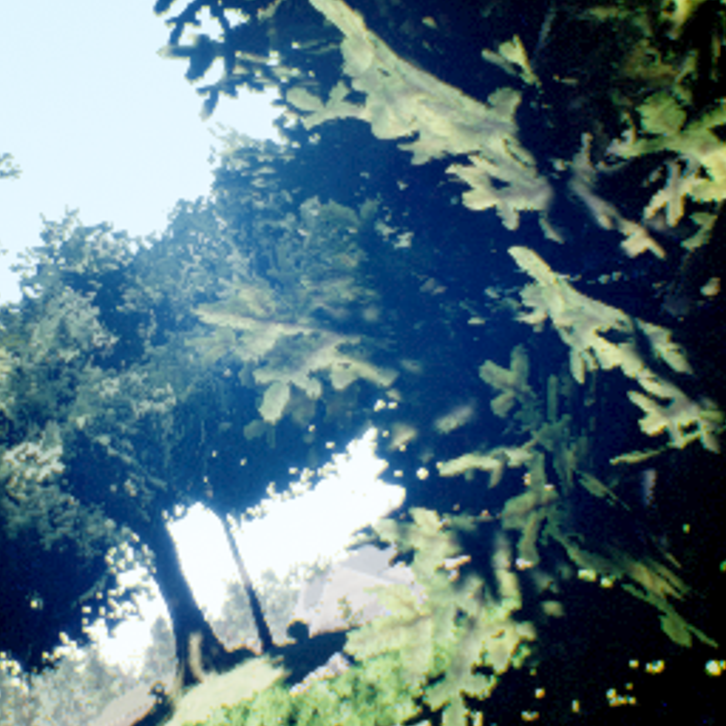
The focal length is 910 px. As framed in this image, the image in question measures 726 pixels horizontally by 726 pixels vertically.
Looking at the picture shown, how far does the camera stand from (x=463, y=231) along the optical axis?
33.8 ft

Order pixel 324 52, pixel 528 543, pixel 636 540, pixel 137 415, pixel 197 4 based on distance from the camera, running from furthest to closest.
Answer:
pixel 137 415
pixel 197 4
pixel 324 52
pixel 636 540
pixel 528 543

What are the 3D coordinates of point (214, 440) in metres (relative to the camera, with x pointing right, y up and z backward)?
(-9.34, -4.54, -55.56)

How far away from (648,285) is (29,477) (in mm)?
35428

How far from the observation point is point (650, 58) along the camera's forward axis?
8378 mm

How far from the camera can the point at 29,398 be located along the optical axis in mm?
46368

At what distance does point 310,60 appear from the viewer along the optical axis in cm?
966

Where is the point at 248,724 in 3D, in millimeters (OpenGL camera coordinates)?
(-3874, -11271, -29998)

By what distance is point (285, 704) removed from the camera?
2989 cm

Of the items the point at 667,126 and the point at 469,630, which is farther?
the point at 469,630

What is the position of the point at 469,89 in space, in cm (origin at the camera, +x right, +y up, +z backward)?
(98, 266, -877)

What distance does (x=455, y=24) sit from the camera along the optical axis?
8.38 metres

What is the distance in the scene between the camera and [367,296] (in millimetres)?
8256

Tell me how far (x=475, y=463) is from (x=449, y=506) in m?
2.12

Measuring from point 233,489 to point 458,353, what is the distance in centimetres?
4930

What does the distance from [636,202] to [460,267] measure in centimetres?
141

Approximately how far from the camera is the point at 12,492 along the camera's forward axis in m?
40.8

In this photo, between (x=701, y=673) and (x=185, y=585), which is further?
(x=185, y=585)

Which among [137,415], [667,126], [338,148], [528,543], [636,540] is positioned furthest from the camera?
[137,415]

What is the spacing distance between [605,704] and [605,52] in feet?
19.4

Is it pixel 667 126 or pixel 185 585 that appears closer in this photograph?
pixel 667 126

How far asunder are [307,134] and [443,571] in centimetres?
568

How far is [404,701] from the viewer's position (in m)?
28.4
